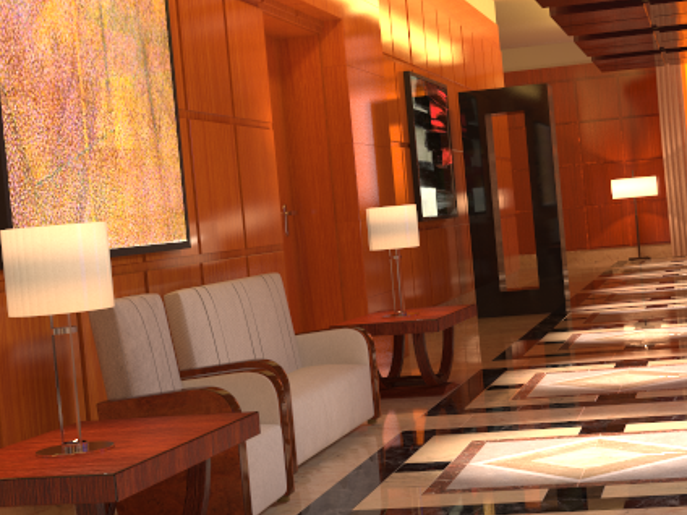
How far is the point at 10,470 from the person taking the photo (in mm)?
4470

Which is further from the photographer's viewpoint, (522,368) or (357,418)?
(522,368)

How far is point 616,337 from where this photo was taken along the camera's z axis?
1217 cm

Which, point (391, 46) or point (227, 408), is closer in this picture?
point (227, 408)

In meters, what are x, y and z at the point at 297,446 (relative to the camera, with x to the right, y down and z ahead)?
(-0.22, 0.90, 6.85)

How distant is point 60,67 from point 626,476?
9.96 feet

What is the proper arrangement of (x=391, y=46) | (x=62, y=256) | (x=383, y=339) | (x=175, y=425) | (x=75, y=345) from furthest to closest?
1. (x=391, y=46)
2. (x=383, y=339)
3. (x=75, y=345)
4. (x=175, y=425)
5. (x=62, y=256)

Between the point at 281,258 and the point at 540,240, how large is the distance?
657cm

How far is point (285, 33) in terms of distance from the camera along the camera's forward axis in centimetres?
1076

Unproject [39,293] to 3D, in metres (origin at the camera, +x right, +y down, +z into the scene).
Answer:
(-0.95, 0.11, 4.58)

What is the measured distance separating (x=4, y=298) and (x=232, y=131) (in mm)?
3102

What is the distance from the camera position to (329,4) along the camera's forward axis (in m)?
10.6

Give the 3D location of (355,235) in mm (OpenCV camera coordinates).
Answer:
(97, -168, 11029)

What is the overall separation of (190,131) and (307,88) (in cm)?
313

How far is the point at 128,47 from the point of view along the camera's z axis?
713cm

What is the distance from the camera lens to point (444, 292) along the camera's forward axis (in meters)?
14.9

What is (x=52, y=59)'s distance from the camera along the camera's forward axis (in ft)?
20.7

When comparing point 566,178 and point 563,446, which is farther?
point 566,178

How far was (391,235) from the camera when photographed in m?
9.42

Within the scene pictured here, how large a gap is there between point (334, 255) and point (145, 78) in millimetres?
3967

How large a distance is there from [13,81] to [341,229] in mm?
5301

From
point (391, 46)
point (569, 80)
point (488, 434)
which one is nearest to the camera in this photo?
point (488, 434)

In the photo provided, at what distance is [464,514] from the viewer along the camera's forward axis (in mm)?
5694
